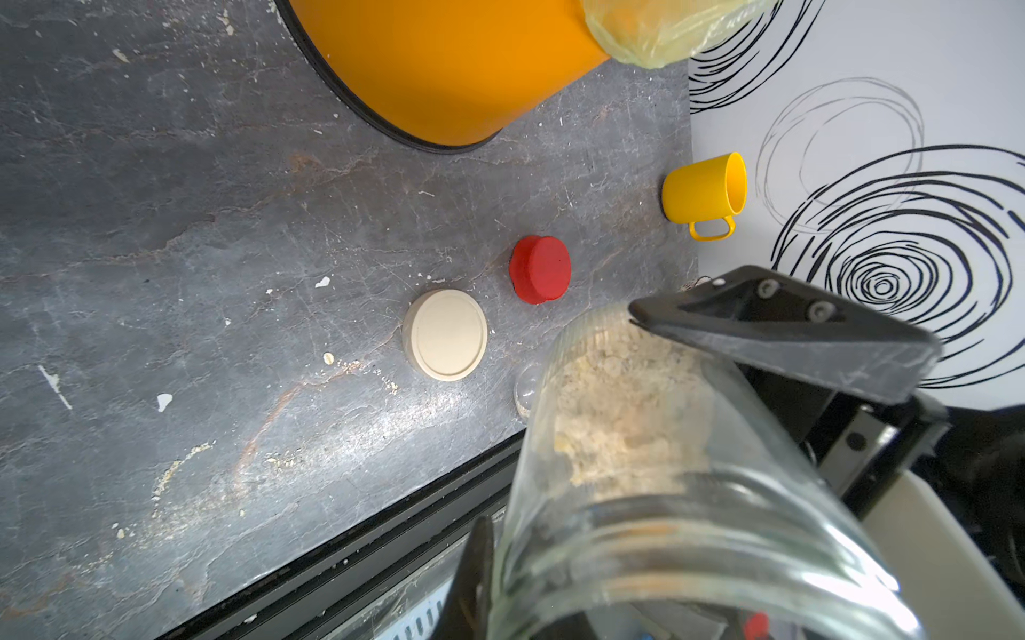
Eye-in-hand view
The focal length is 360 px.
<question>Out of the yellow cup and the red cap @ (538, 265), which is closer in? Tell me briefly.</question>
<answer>It looks like the red cap is nearer.</answer>
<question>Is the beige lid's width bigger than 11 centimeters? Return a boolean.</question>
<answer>False</answer>
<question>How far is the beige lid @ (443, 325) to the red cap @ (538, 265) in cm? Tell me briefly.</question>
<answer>Straight line: 12.0 centimeters.</answer>
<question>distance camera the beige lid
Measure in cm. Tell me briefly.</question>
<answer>Approximately 32.0 centimeters.</answer>
